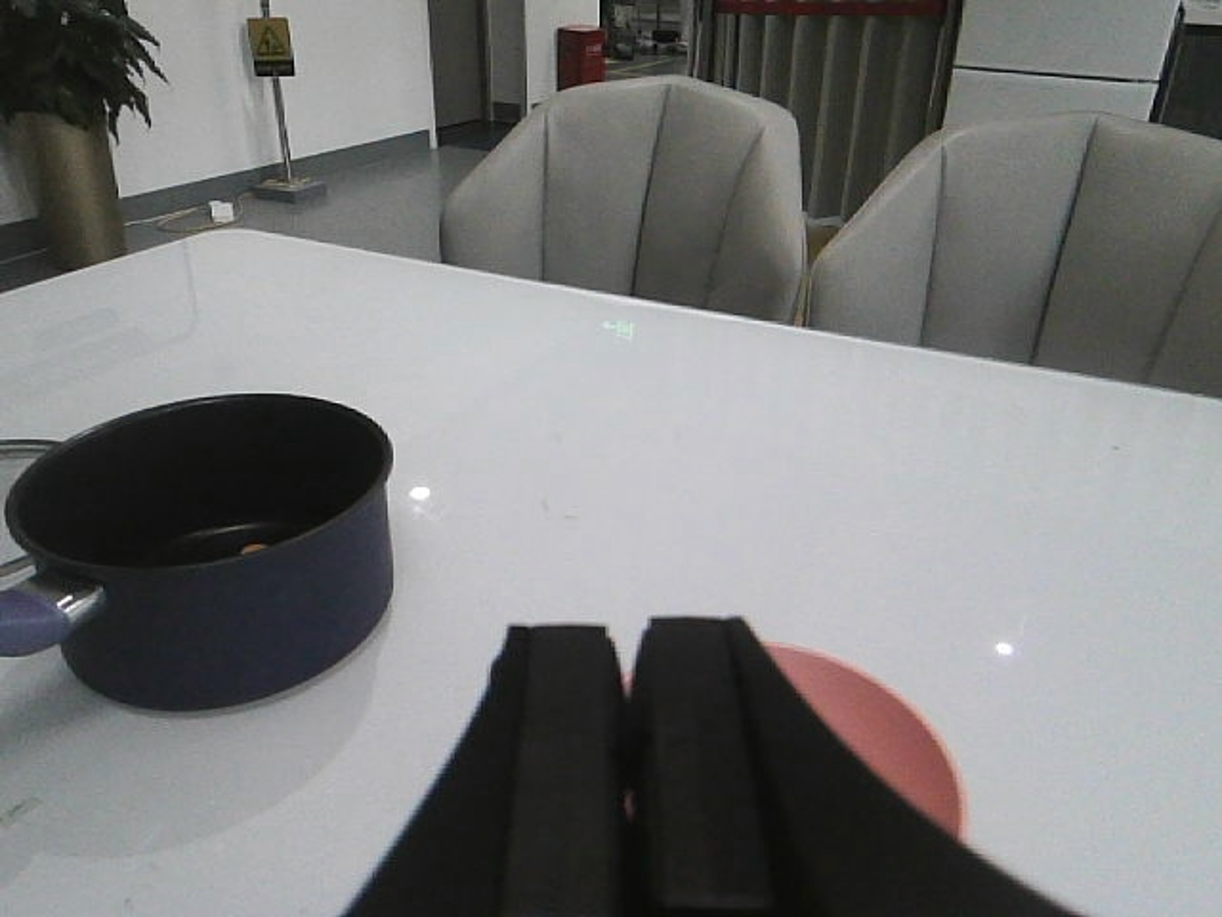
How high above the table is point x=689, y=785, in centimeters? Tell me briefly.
It's 24.5 cm up.
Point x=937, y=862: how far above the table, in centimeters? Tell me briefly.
It's 25.3 cm up.
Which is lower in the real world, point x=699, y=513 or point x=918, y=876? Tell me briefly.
It's point x=699, y=513.
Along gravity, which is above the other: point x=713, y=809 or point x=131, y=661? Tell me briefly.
Point x=713, y=809 is higher.
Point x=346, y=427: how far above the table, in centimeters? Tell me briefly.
It's 7.8 cm up.
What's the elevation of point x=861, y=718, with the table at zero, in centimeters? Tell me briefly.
Its height is 4.5 cm.
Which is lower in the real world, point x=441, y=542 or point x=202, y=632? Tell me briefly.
Point x=441, y=542 is lower.
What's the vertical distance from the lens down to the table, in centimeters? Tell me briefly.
It's 31.3 cm up.
